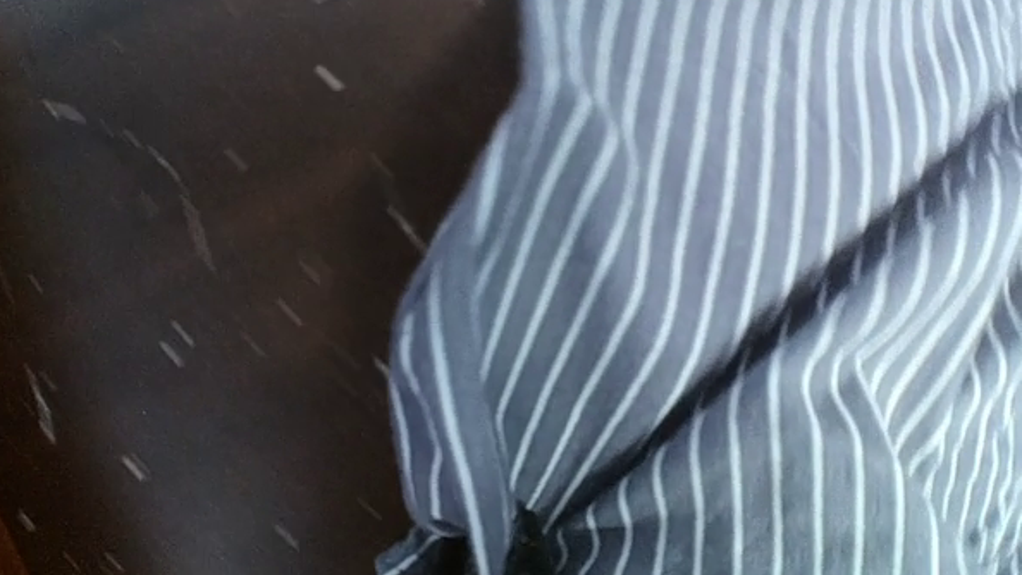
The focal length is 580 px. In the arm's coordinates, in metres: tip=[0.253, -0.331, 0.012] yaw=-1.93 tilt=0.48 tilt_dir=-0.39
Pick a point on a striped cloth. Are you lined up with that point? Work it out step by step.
Striped cloth: at (709, 321)
Where the gripper would land: (492, 526)
Error right in the image ≈ 0.039 m
Error up in the image ≈ 0.038 m
Image right, in the arm's axes = (cos(yaw), sin(yaw)) = (cos(-1.93), sin(-1.93)) = (-0.352, -0.936)
Image up, in the arm's axes = (-sin(yaw), cos(yaw)) = (0.936, -0.352)
Move = error right · image right + error up · image up = 0.039 · (-0.352, -0.936) + 0.038 · (0.936, -0.352) = (0.022, -0.050) m
Target = tip + move = (0.253, -0.331) + (0.022, -0.050) = (0.275, -0.381) m
Distance to move = √(0.022² + (-0.050)²) = 0.055 m
Lined up (within 0.02 m)? 0.055 ≥ 0.02, so no
